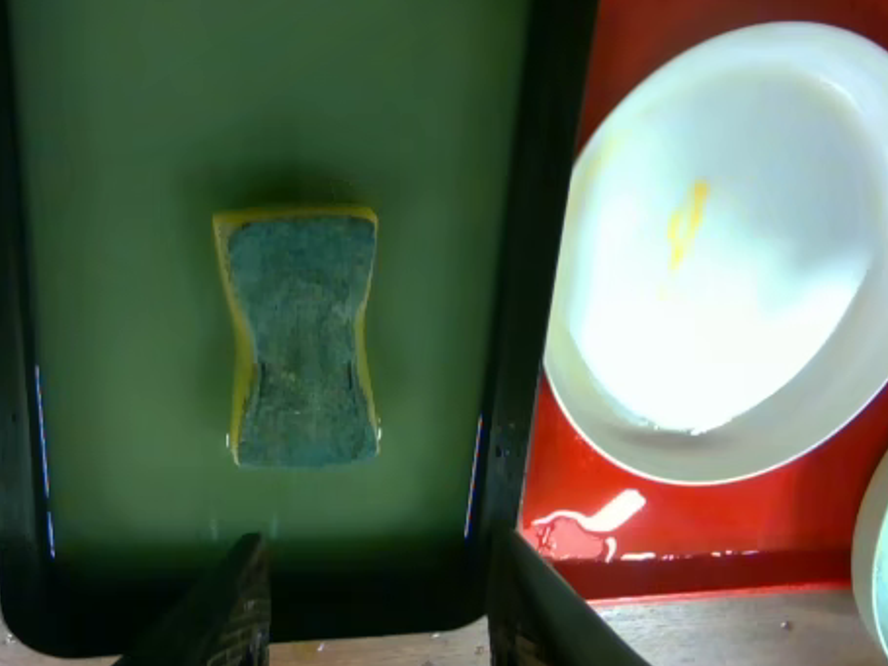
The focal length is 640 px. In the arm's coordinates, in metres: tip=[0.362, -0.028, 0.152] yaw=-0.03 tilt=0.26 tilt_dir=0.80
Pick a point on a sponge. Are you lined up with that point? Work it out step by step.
Sponge: at (293, 250)
Where the gripper would land: (315, 338)
Gap right in the picture ≈ -0.007 m
Gap up in the picture ≈ 0.030 m
Picture right, in the arm's axes = (cos(yaw), sin(yaw)) = (cos(-0.03), sin(-0.03)) = (1.000, -0.030)
Picture up, in the arm's axes = (-sin(yaw), cos(yaw)) = (0.030, 1.000)
Move = gap right × picture right + gap up × picture up = -0.007 × (1.000, -0.030) + 0.030 × (0.030, 1.000) = (-0.006, 0.030) m
New position = tip + move = (0.362, -0.028) + (-0.006, 0.030) = (0.356, 0.002) m
Distance to move = √((-0.006)² + 0.030²) = 0.031 m
Lined up (within 0.02 m)? 0.031 ≥ 0.02, so no
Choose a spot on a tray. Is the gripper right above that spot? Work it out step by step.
Tray: at (641, 538)
Where the gripper would land: (315, 338)
Gap right in the picture ≈ 0.159 m
Gap up in the picture ≈ -0.115 m
Picture right, in the arm's axes = (cos(yaw), sin(yaw)) = (cos(-0.03), sin(-0.03)) = (1.000, -0.030)
Picture up, in the arm's axes = (-sin(yaw), cos(yaw)) = (0.030, 1.000)
Move = gap right × picture right + gap up × picture up = 0.159 × (1.000, -0.030) + (-0.115) × (0.030, 1.000) = (0.156, -0.120) m
New position = tip + move = (0.362, -0.028) + (0.156, -0.120) = (0.518, -0.148) m
Distance to move = √(0.156² + (-0.120)²) = 0.197 m
Lined up (within 0.02 m)? 0.197 ≥ 0.02, so no
